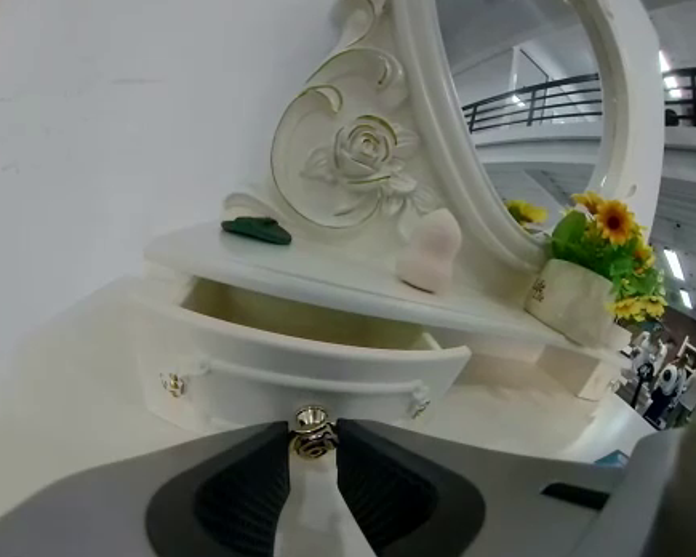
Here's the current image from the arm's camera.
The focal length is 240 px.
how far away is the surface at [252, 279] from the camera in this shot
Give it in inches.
4.1 in.
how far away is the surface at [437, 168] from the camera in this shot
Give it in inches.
9.5 in.
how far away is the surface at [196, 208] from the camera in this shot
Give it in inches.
10.4 in.
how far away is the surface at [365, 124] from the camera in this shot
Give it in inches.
8.0 in.
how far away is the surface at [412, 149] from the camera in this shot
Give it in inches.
9.1 in.
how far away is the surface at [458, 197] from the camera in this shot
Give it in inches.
9.9 in.
